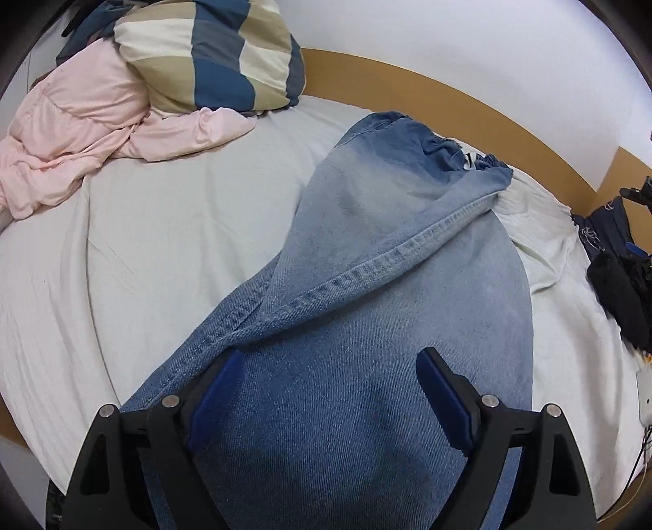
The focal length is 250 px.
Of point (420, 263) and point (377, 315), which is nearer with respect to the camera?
point (377, 315)

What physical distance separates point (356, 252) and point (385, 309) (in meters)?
0.062

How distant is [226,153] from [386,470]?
43.4 centimetres

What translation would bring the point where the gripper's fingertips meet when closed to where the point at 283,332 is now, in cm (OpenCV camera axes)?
(-2.7, -0.1, 2.4)

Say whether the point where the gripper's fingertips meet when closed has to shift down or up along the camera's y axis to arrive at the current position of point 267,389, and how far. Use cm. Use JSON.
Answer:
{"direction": "down", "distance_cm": 2.7}

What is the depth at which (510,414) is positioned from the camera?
5.7 cm

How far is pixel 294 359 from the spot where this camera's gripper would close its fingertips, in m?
0.027

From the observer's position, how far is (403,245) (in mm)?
216

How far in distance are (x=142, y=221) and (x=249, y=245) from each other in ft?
0.440

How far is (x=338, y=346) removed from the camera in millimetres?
156

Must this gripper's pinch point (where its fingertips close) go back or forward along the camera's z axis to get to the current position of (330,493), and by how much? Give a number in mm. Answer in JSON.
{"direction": "back", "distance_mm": 37}

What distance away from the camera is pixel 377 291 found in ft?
0.625

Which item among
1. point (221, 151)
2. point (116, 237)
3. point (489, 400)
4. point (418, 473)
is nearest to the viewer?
point (489, 400)

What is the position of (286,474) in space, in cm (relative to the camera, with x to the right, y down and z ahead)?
(-2.0, 9.9, 9.8)

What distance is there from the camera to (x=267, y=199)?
0.885 feet

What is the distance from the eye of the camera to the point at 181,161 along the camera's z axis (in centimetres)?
31.1

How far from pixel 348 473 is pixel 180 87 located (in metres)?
0.570

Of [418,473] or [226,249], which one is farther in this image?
[226,249]

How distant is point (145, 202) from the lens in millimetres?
234

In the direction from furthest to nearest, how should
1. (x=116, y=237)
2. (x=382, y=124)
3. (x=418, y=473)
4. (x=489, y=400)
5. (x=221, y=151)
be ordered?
(x=382, y=124)
(x=221, y=151)
(x=116, y=237)
(x=418, y=473)
(x=489, y=400)

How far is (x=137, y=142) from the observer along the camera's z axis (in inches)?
11.67

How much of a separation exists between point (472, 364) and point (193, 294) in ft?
0.699

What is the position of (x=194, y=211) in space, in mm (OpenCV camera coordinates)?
(-141, -72, 233)

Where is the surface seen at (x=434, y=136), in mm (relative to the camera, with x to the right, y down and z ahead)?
(280, -371, 531)

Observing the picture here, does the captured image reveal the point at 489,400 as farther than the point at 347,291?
No

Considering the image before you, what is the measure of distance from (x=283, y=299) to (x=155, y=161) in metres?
0.356

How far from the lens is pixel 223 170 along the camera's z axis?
304 millimetres
